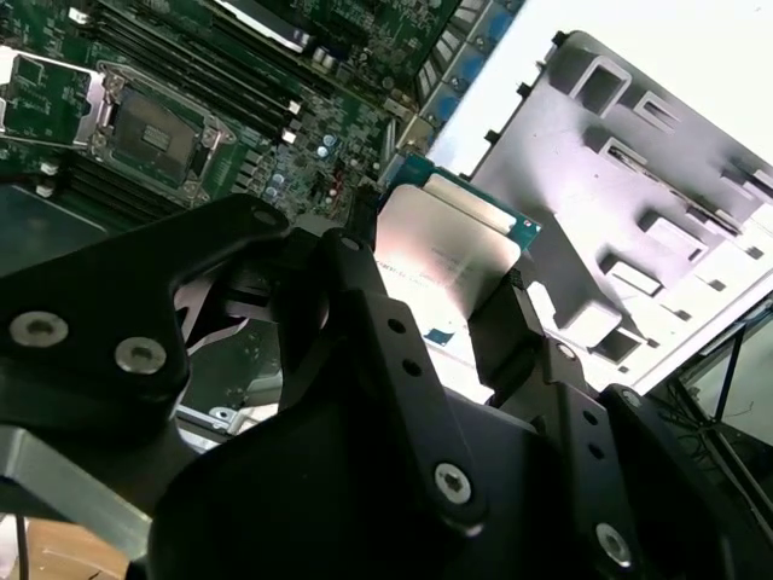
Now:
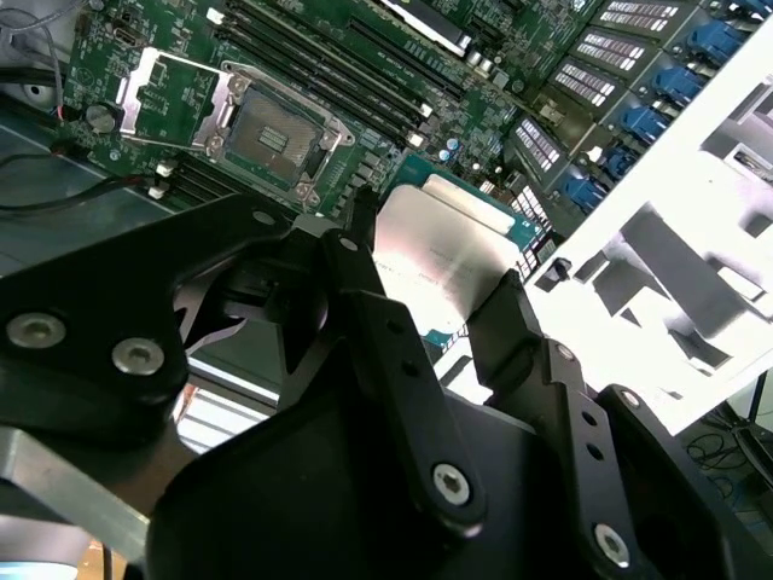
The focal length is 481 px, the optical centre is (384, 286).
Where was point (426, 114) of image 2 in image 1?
[295, 111]
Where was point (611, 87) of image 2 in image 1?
[436, 80]
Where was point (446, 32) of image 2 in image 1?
[282, 30]
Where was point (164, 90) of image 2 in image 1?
[44, 89]
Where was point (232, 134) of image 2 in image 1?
[115, 133]
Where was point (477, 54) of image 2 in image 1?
[321, 51]
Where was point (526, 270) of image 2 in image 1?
hidden
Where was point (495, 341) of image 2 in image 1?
on the gripper
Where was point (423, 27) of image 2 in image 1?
[255, 24]
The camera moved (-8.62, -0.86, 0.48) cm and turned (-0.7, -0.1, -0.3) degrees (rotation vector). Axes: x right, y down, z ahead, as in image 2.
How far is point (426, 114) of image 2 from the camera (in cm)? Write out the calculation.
In image 1: (295, 111)
Lens distortion: small
With the camera's turn undone = (295, 111) rotated by (0.7, 0.1, 0.3) degrees = (296, 104)
Shift in x = 296 - 426 = -130 px
Pixels from centre = 296 - 384 = -88 px
Depth = (focal length · move right - pixels from centre · move ahead) / shift = (481 · (-8.62) - (-88) · 0.48) / (-130) = (-4146.22 - (-42.24)) / (-130) = -4103.98 / (-130) = 31.6 cm
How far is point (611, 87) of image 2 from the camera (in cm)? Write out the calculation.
In image 1: (436, 80)
Lens distortion: small
With the camera's turn undone = (436, 80) rotated by (0.7, 0.1, 0.3) degrees = (438, 73)
Shift in x = 438 - 611 = -173 px
Pixels from centre = 438 - 384 = 54 px
Depth = (focal length · move right - pixels from centre · move ahead) / shift = (481 · (-8.62) - 54 · 0.48) / (-173) = (-4146.22 - 25.92) / (-173) = -4172.14 / (-173) = 24.1 cm
